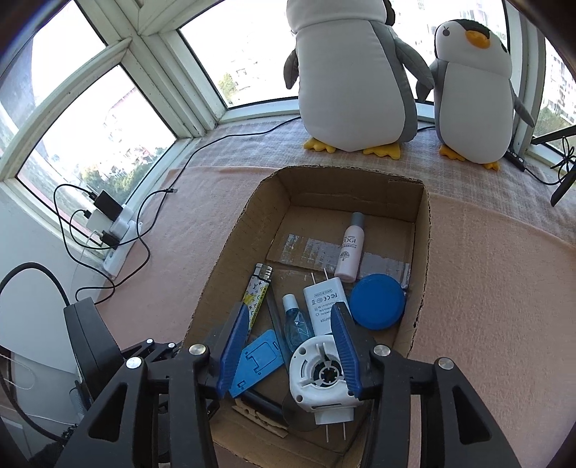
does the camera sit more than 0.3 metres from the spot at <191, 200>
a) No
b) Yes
b
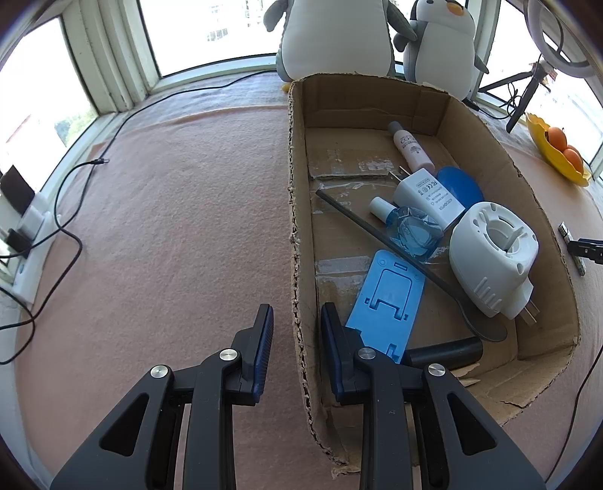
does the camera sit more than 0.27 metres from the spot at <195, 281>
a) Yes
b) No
b
